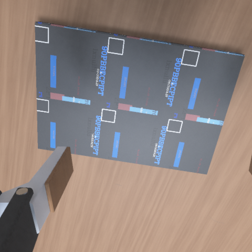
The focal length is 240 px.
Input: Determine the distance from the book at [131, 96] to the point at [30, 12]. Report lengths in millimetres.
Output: About 109 mm apart.
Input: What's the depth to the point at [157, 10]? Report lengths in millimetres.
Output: Estimated at 191 mm.
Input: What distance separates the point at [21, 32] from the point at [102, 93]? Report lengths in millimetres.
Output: My estimate is 86 mm.
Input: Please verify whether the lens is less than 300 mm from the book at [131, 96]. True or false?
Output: True
